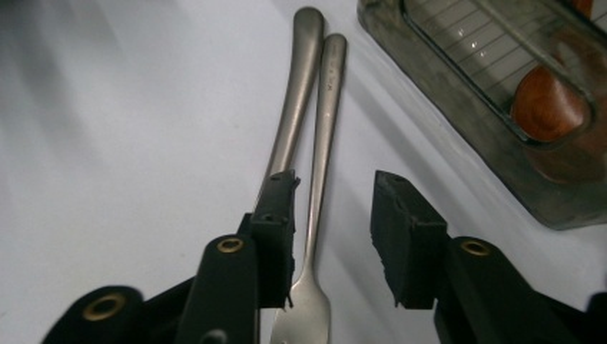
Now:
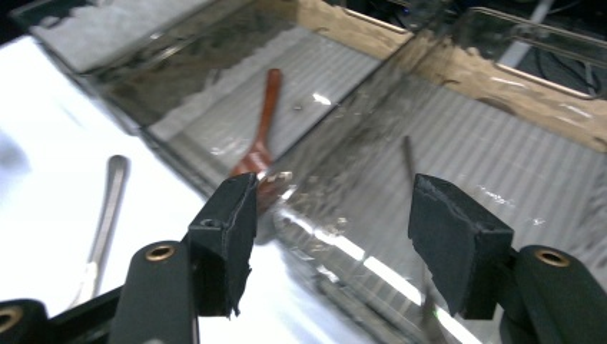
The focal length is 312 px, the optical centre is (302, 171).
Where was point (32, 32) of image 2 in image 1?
out of view
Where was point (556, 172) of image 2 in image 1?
out of view
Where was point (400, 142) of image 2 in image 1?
out of view
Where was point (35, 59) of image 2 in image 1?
out of view
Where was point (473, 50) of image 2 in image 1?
out of view
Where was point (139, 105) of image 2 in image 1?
out of view
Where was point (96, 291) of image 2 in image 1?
hidden
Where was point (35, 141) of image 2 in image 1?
out of view
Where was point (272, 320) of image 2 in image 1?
out of view
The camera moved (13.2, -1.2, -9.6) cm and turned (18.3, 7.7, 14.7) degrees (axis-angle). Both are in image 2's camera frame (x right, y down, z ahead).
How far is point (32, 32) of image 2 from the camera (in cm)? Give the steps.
Same point in image 1: out of view, so can't triangulate
Depth by eye ≈ 31.0 cm
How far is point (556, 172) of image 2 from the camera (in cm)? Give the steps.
Same point in image 1: out of view, so can't triangulate
Depth by eye ≈ 25.0 cm
